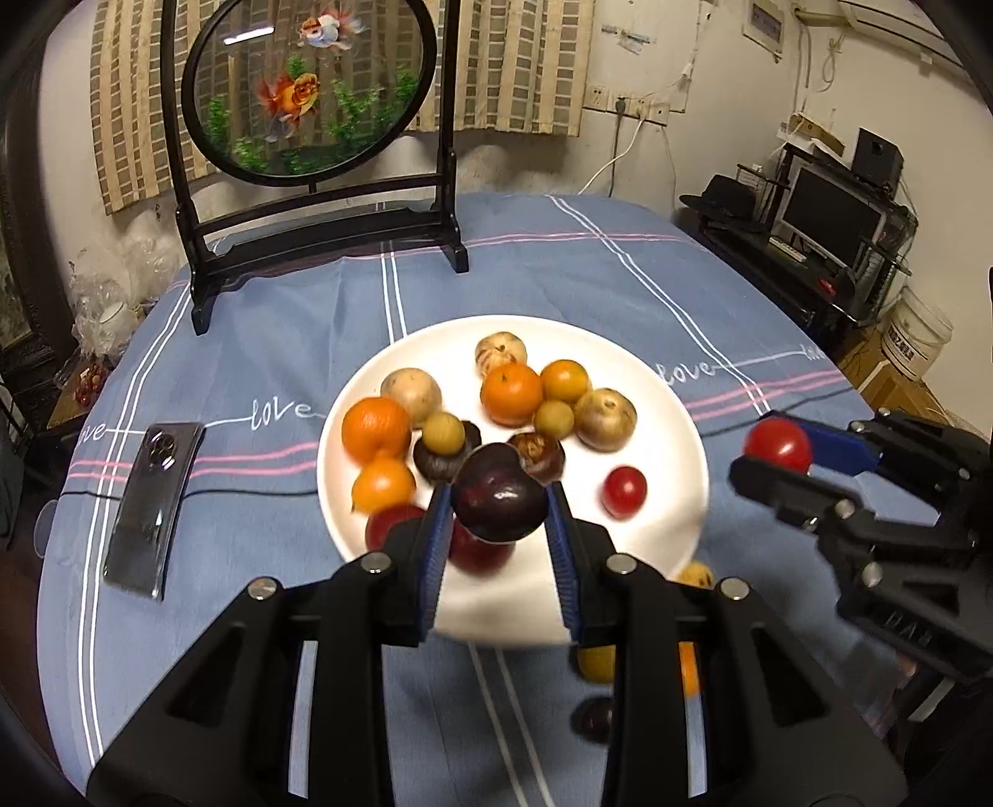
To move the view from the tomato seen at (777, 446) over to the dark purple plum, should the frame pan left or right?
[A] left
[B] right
[A]
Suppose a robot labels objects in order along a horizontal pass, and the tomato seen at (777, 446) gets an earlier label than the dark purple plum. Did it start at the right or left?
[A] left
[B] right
[B]
